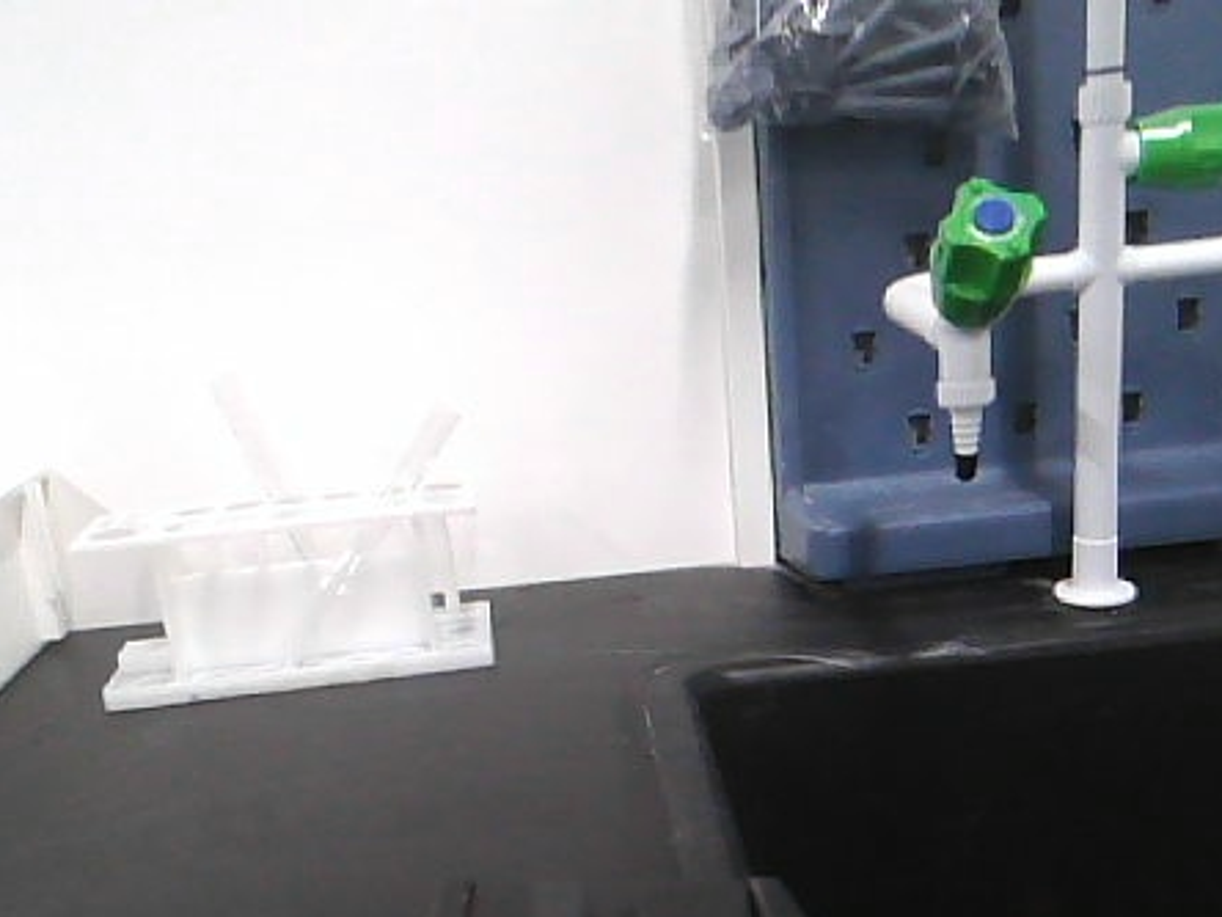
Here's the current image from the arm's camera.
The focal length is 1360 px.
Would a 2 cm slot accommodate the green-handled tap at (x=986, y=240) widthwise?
No

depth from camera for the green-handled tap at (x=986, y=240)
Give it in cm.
53.9 cm

